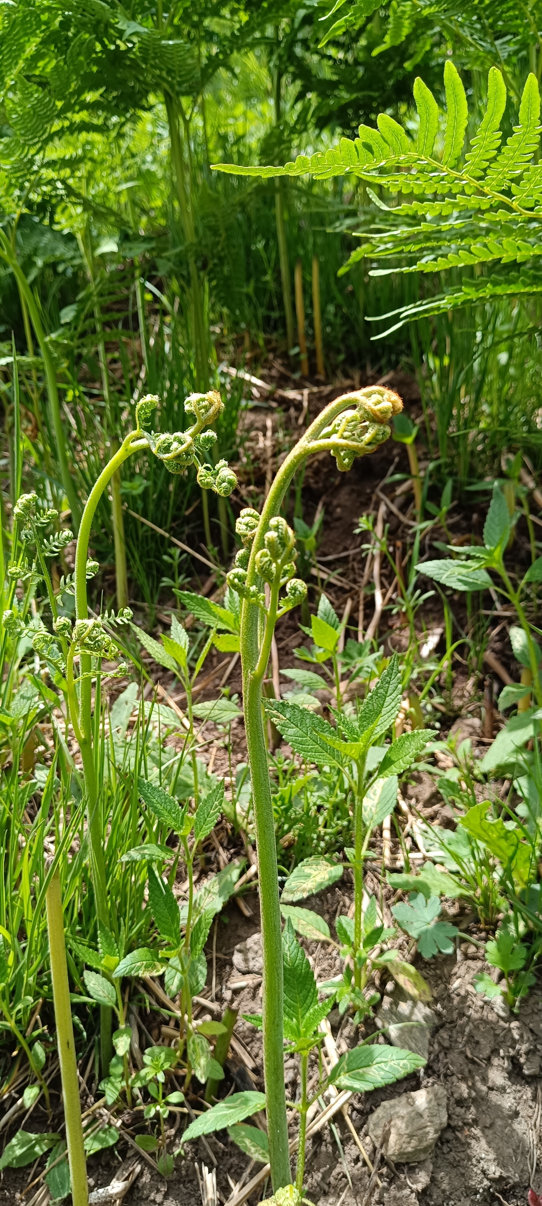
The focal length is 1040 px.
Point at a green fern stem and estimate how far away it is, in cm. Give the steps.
Pixel: (264, 794)
Endpoints: (277, 1186), (325, 408)
Size in pixels = sqrt((325 - 277)^2 + (1186 - 408)^2) = 779 px
Physical size: about 35.6 cm
Depth = focal length * physical size / size in pixels = 1040 * 35.6 / 779 = 47.5 cm
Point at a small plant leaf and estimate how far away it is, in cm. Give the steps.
Pixel: (373, 1067)
Endpoints: (329, 1076), (424, 1059)
Size in pixels = sqrt((424 - 329)^2 + (1076 - 1059)^2) = 97 px
Physical size: about 4.9 cm
Depth = focal length * physical size / size in pixels = 1040 * 4.9 / 97 = 52.5 cm
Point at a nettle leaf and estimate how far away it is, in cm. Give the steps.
Pixel: (296, 986)
Endpoints: (287, 918), (299, 1037)
Size in pixels = sqrt((299 - 287)^2 + (1037 - 918)^2) = 120 px
Physical size: about 6.2 cm
Depth = focal length * physical size / size in pixels = 1040 * 6.2 / 120 = 53.7 cm
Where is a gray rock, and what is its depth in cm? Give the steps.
Pixel: (411, 1123)
Endpoints: (386, 1148), (444, 1090)
Size in pixels = sqrt((444 - 386)^2 + (1148 - 1090)^2) = 82 px
Physical size: about 4.7 cm
Depth = focal length * physical size / size in pixels = 1040 * 4.7 / 82 = 59.6 cm
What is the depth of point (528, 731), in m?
0.760
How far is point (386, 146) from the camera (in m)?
0.601
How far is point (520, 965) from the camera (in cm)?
64.6
